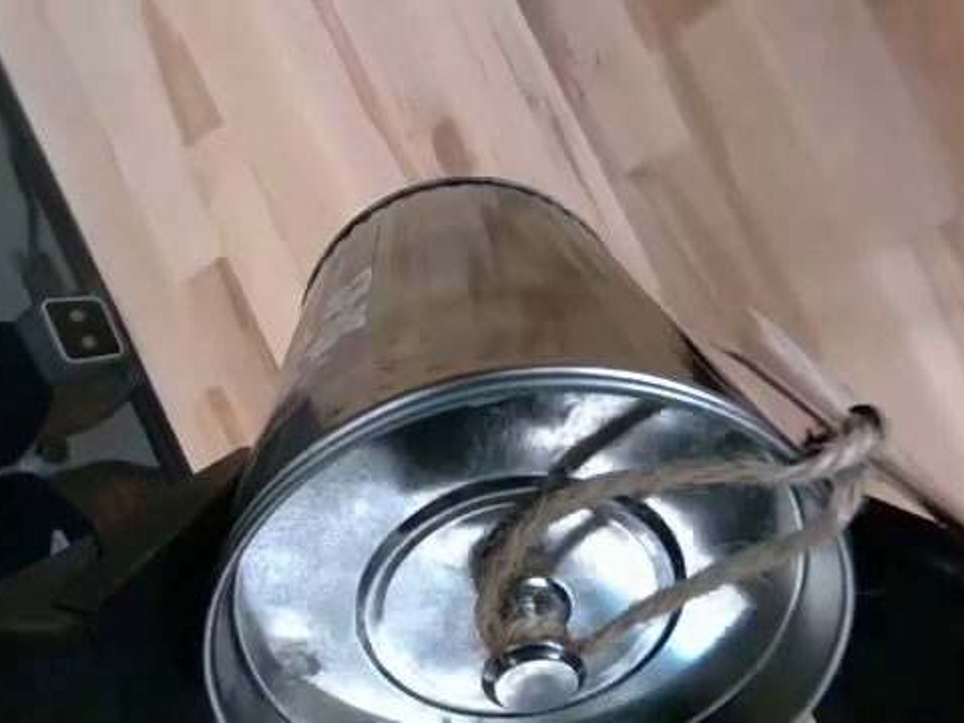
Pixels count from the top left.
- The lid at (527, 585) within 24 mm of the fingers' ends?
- No
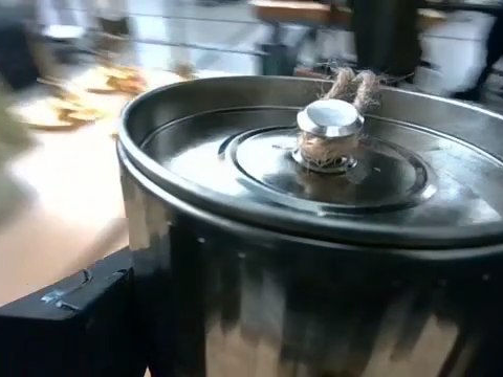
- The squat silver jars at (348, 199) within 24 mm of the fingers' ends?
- No
